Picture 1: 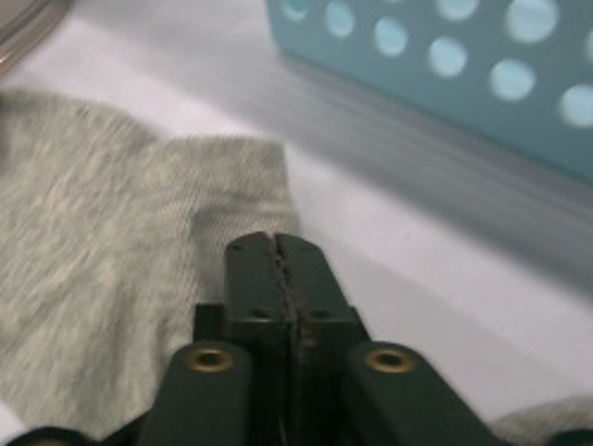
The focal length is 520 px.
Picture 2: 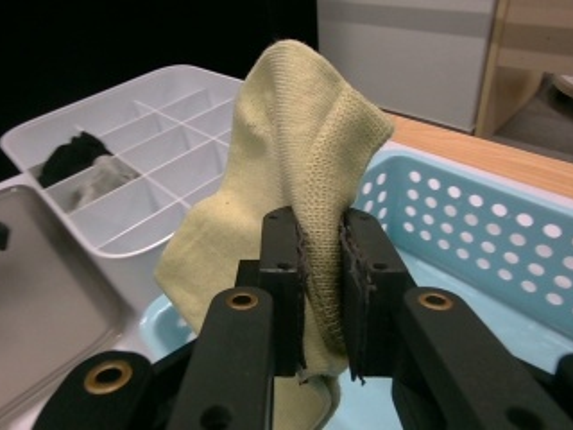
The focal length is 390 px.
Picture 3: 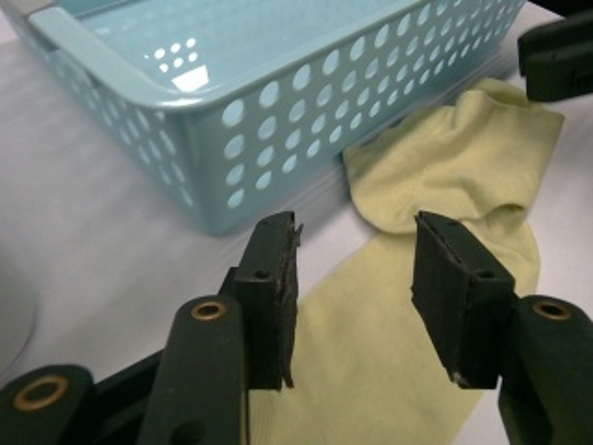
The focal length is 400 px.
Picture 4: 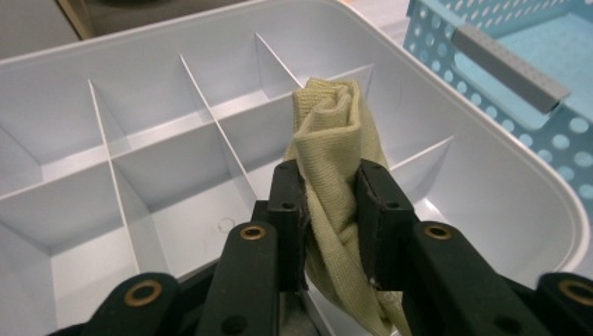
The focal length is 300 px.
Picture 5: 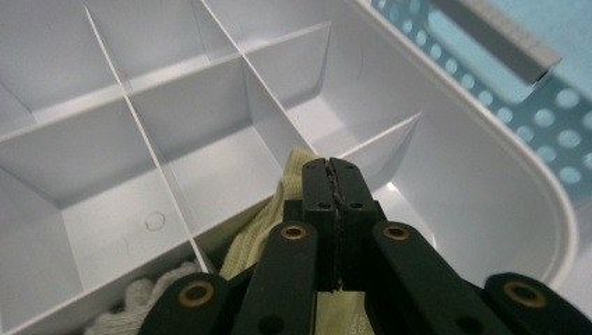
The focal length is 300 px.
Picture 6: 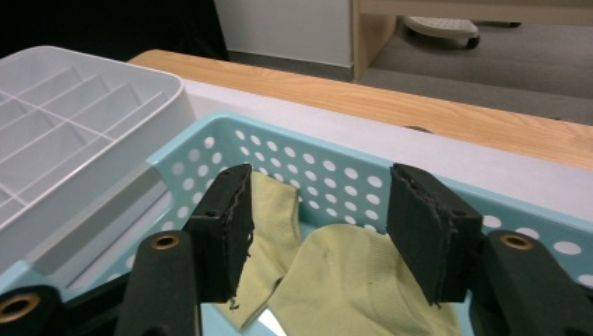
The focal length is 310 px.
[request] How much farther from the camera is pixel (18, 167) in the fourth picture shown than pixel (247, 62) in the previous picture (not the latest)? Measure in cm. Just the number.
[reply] 3.9
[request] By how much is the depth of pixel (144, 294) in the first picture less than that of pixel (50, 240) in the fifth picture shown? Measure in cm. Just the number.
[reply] 4.5
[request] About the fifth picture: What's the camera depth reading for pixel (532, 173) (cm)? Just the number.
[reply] 11.3
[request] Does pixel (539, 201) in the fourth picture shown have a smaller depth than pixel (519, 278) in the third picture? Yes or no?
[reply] Yes
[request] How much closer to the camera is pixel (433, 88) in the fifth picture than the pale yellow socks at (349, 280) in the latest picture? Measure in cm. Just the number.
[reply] 5.6
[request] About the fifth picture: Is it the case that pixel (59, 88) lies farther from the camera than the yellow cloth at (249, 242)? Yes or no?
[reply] Yes
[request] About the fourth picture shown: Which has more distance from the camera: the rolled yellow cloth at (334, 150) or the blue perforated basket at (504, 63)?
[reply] blue perforated basket
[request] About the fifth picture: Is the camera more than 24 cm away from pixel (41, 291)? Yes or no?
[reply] No
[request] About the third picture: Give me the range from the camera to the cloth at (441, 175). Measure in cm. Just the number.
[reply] 20.0
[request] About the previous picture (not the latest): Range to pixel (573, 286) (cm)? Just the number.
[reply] 16.8
